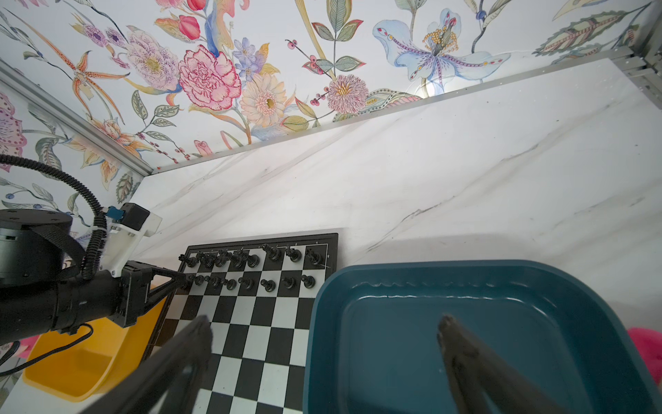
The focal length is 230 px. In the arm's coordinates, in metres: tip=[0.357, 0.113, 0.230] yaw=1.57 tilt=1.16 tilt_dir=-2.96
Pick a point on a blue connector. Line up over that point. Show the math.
Blue connector: pixel (115, 213)
Where the gripper would land: (395, 363)
Gap right in the picture ≈ -0.315 m
Gap up in the picture ≈ 0.159 m
Picture right, in the arm's axes = (cos(yaw), sin(yaw)) = (cos(1.57), sin(1.57)) = (0.001, 1.000)
Picture up, in the arm's axes = (-sin(yaw), cos(yaw)) = (-1.000, 0.001)
Move = gap right × picture right + gap up × picture up = -0.315 × (0.001, 1.000) + 0.159 × (-1.000, 0.001) = (-0.159, -0.315) m
New position = tip + move = (0.357, 0.113) + (-0.159, -0.315) = (0.198, -0.202) m
Distance to move = √((-0.159)² + (-0.315)²) = 0.353 m
Lined up already (within 0.02 m)? 0.353 ≥ 0.02, so no
